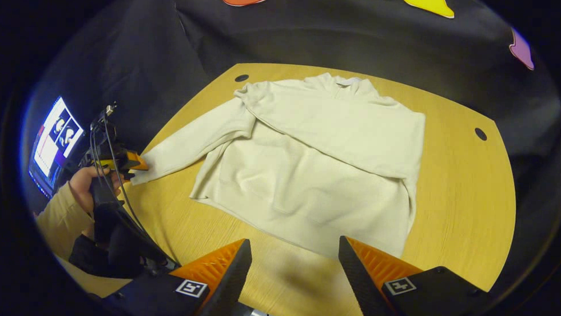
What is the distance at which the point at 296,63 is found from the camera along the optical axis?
24.47 inches

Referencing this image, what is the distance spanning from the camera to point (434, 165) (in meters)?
0.292

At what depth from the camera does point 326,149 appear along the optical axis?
35.8 centimetres

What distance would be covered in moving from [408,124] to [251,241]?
0.446 m

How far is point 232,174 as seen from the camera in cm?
35.9

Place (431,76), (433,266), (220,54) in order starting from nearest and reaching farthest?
(433,266) < (431,76) < (220,54)

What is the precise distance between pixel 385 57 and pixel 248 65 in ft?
1.838

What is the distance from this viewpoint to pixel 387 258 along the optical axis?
0.297 ft

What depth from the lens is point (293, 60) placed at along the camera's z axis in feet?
2.022

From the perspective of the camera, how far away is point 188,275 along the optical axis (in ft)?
0.259

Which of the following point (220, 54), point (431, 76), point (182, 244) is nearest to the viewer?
point (182, 244)

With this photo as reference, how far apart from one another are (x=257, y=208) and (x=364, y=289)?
0.842ft

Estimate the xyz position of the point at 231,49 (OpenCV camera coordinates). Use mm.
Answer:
(-227, -546, 661)

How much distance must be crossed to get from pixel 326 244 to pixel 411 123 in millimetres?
367

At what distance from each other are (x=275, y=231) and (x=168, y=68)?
92.5 cm

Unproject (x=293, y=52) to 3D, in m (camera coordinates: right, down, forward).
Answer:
(0.038, -0.446, 0.580)

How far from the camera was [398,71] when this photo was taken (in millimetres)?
446

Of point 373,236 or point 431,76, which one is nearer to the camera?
point 373,236

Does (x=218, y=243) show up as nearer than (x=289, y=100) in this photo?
Yes

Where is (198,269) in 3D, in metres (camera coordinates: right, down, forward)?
(-0.055, 0.080, 0.089)

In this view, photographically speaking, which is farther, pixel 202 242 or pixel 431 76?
pixel 431 76

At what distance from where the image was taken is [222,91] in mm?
605

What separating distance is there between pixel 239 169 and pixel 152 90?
78.3 centimetres
